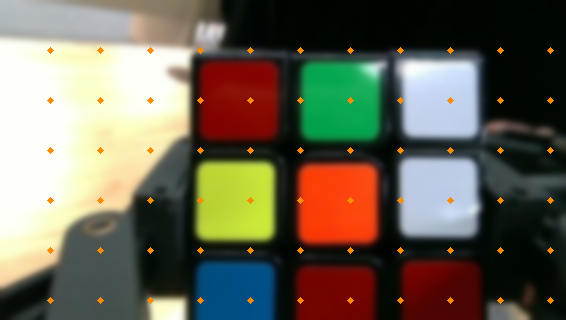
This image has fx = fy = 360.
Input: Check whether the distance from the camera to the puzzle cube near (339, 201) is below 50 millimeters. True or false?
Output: false
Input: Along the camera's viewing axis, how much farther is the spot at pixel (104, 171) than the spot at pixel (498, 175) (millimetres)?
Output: 189 millimeters
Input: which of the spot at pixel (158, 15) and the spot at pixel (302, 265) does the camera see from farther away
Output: the spot at pixel (158, 15)
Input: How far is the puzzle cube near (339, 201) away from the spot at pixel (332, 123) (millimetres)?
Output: 17 millimeters
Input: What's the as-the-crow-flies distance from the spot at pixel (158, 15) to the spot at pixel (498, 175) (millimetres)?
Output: 1880 millimeters
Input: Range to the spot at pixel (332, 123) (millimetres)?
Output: 80 millimeters
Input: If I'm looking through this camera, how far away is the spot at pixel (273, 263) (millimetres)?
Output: 80 millimeters
